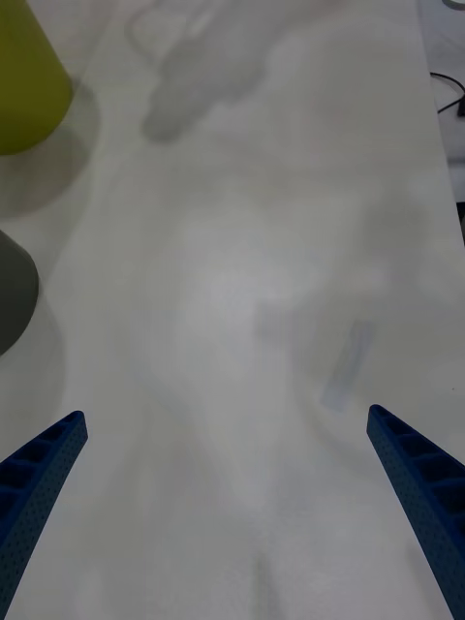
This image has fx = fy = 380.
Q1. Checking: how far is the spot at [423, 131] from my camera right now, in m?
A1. Depth: 0.384 m.

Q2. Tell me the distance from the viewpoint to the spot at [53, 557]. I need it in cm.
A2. Estimated at 32.7 cm.

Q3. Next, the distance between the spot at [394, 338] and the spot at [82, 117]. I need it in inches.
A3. Roughly 18.4 in in a straight line.

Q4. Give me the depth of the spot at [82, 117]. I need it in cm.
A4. The spot at [82, 117] sits about 49.6 cm away.

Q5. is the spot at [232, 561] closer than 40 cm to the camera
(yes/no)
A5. Yes

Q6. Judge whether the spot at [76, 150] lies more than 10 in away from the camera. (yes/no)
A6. Yes

